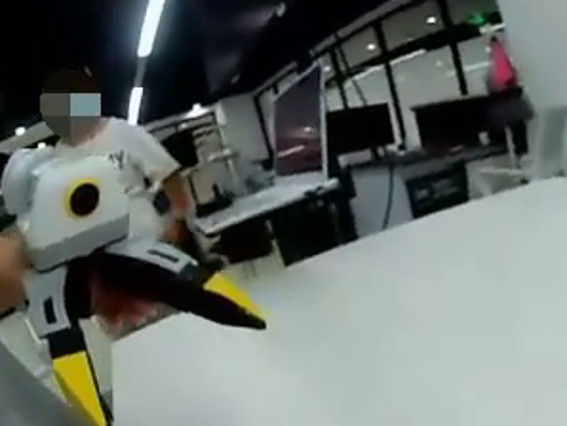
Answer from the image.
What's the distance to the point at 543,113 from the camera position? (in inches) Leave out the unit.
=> 68.1
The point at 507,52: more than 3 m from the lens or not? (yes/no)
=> No.
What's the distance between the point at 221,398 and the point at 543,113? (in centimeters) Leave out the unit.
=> 208.0
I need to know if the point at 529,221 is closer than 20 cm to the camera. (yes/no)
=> No.
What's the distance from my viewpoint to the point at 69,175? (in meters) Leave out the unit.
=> 0.232
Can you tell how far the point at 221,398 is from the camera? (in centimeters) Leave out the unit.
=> 33.3
